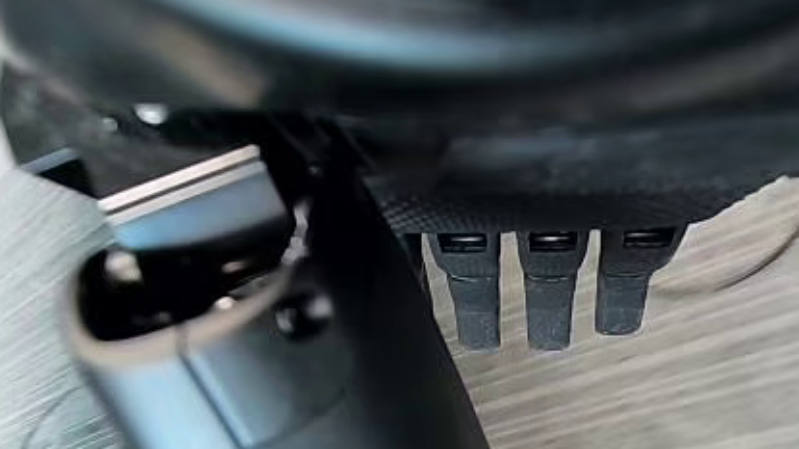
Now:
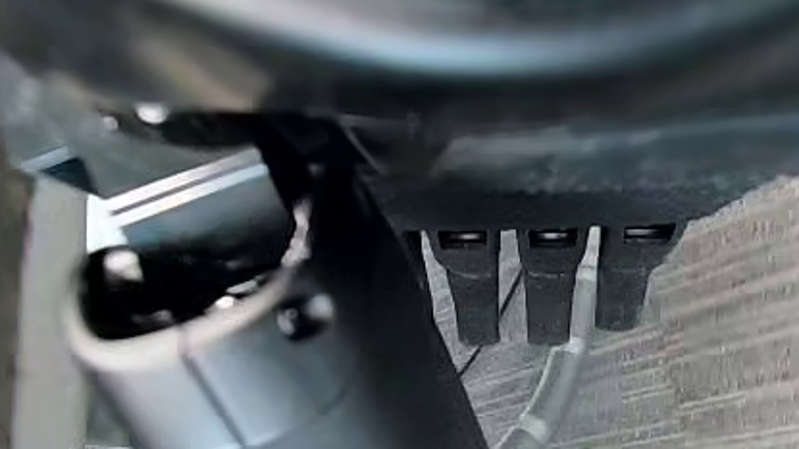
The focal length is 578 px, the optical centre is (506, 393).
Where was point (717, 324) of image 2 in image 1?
hidden
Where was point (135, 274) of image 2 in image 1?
on the gripper
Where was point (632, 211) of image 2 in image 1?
on the gripper
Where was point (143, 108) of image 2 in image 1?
on the gripper
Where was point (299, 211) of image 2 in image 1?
on the gripper
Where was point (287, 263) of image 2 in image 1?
on the gripper
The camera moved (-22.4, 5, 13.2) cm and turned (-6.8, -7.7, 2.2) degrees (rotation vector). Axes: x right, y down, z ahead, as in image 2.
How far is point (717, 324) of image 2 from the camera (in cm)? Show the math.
Match in image 1: hidden, so can't triangulate
Depth by eye: about 65.7 cm
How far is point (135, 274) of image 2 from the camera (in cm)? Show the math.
Match in image 1: it moves with the camera, so can't triangulate
Depth by eye: about 5.4 cm
